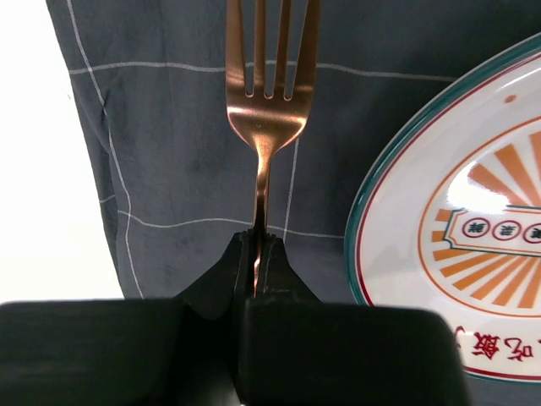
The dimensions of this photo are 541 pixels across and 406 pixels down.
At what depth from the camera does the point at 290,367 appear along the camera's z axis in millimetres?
30

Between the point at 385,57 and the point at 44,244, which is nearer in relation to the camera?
the point at 385,57

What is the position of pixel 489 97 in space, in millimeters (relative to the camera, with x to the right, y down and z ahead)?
(82, -41, 123)

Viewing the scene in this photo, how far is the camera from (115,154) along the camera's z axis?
0.17 m

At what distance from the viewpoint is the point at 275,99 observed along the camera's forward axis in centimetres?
11.7

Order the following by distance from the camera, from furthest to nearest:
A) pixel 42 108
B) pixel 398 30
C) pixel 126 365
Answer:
pixel 42 108 > pixel 398 30 > pixel 126 365

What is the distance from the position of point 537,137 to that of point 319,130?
89mm

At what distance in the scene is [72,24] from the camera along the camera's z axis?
13.8 centimetres

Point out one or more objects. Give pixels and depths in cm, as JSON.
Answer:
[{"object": "checked cloth", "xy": [169, 152], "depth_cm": 16.7}, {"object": "plate", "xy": [456, 211], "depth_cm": 16.0}, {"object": "fork", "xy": [266, 127], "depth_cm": 12.0}]

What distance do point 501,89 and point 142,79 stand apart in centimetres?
14.4

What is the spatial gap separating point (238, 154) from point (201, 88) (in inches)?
1.38

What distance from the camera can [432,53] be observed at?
0.12m

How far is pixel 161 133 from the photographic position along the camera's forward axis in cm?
16.1

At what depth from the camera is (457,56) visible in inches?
4.90

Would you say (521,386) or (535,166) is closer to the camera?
(535,166)

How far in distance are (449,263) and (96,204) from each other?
0.21m

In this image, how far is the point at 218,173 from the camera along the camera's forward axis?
17.1 centimetres

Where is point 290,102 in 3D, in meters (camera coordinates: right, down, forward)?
(0.007, -0.037, 0.118)
